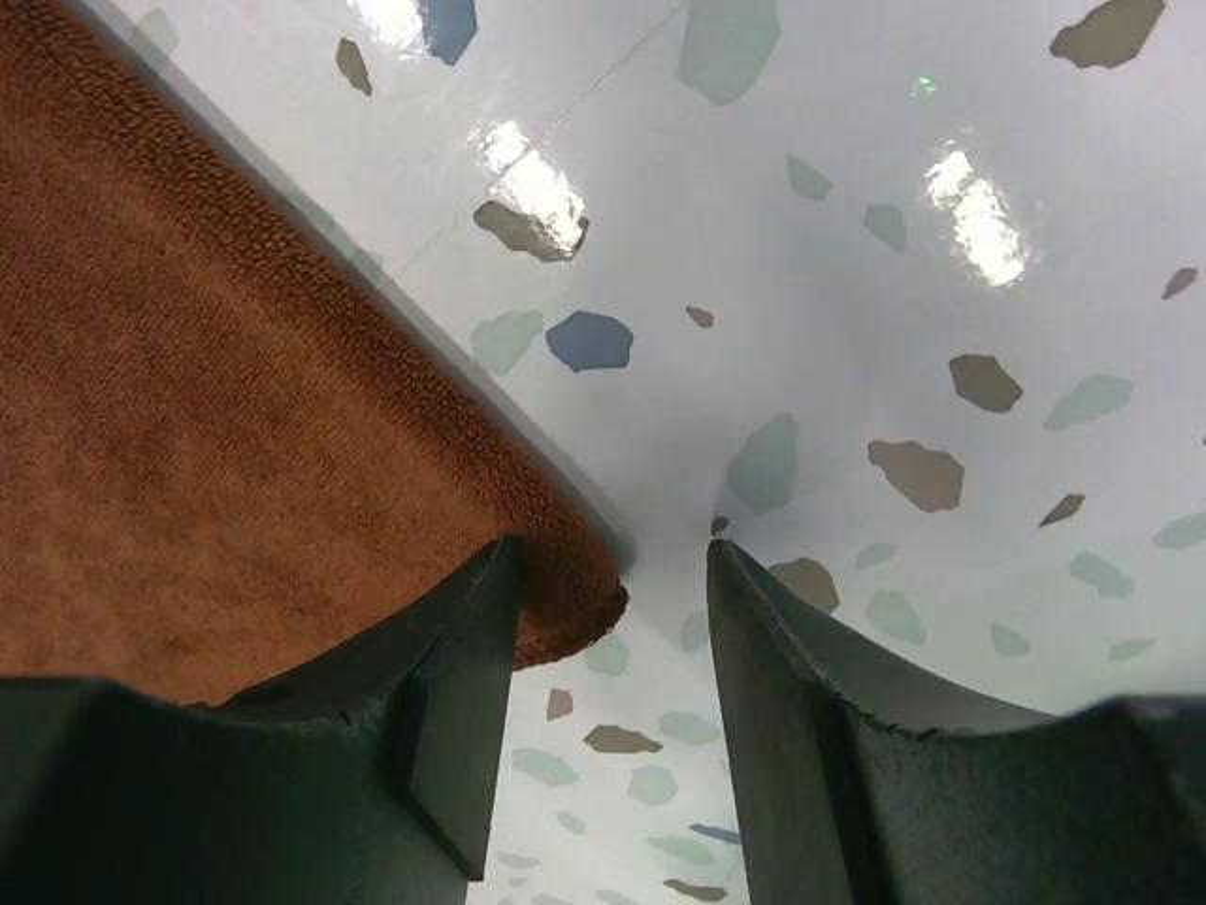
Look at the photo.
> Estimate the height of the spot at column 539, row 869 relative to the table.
0.0 centimeters
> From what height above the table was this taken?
12.1 centimeters
